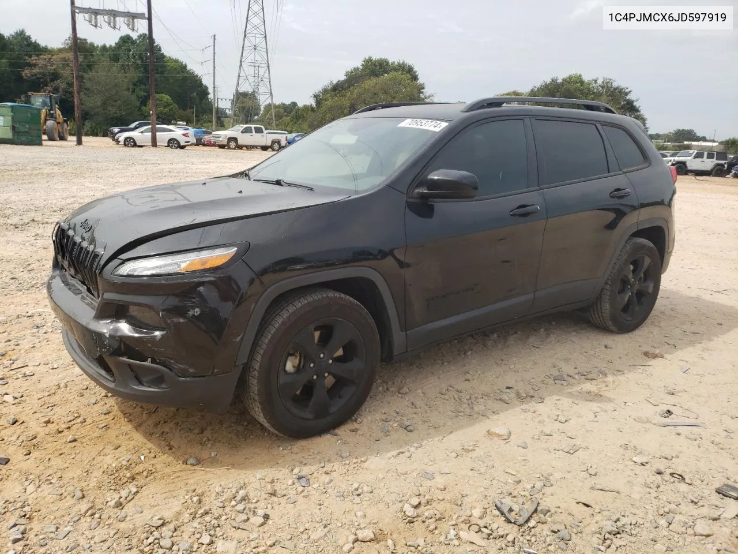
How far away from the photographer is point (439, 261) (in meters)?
3.20

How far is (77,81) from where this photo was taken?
32.1 metres

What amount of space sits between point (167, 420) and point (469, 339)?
232cm

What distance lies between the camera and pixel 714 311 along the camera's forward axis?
17.7 ft

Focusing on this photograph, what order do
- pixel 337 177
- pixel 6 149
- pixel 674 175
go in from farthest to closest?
pixel 6 149, pixel 674 175, pixel 337 177

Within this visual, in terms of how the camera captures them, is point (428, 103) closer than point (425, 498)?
No

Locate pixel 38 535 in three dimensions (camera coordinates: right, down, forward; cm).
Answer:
(-133, 104, 226)

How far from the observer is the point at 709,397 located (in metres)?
3.62

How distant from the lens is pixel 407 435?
10.0 feet

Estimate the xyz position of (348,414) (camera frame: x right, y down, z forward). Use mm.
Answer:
(-110, 739, 3047)

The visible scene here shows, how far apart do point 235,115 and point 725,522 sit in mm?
59455

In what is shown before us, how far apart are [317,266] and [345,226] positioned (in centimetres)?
27

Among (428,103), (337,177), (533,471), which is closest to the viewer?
(533,471)

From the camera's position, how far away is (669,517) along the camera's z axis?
2.48 metres

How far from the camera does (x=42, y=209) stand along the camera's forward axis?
8945 mm

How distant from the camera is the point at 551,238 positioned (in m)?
3.79

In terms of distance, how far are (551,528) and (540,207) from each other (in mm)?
2032

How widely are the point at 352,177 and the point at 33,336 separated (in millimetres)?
2647

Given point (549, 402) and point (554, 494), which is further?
point (549, 402)

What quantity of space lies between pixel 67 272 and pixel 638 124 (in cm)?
454

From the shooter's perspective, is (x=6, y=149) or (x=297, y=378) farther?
(x=6, y=149)

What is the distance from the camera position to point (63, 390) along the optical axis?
338 cm

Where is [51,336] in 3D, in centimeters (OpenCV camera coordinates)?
(-231, 43, 410)
